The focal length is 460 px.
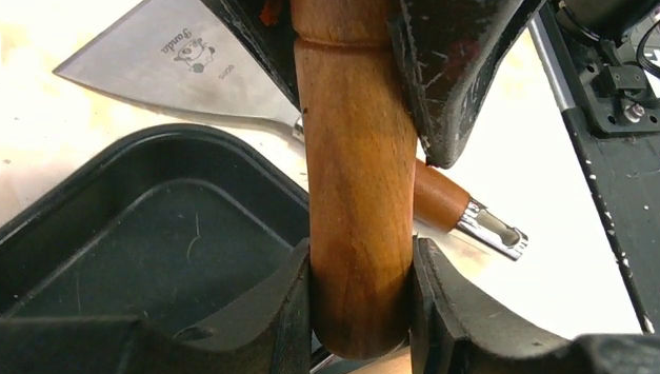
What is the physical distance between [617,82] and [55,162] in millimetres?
327

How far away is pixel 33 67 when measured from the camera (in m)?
0.21

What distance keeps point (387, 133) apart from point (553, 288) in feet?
0.62

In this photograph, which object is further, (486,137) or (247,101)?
(486,137)

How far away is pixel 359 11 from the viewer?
0.08 m

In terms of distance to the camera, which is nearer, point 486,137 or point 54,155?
point 54,155

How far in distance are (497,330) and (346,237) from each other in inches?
1.64

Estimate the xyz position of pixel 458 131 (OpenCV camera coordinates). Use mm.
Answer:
(29, -12, 99)

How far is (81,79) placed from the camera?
211mm

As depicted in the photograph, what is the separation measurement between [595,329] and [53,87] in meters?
0.29

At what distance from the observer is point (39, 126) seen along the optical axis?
199 mm

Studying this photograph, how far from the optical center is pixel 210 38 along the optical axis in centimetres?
23.6

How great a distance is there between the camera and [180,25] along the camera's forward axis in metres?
0.23

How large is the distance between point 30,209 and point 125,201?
3.6cm

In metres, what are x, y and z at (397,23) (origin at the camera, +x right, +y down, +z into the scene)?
(0.012, -0.028, 0.078)

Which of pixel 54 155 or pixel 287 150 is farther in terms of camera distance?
pixel 287 150

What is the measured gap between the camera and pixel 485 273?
0.23m

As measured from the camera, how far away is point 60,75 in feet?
0.69

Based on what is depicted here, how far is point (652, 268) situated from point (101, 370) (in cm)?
31.1

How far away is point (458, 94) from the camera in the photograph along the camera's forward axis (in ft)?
0.26

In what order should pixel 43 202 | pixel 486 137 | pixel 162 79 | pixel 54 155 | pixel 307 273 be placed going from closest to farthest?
pixel 307 273 → pixel 43 202 → pixel 54 155 → pixel 162 79 → pixel 486 137

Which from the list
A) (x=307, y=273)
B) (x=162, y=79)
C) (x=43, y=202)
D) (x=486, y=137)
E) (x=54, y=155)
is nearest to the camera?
(x=307, y=273)

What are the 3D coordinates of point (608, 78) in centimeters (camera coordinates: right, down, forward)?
(19.1, -7.4, 29.3)
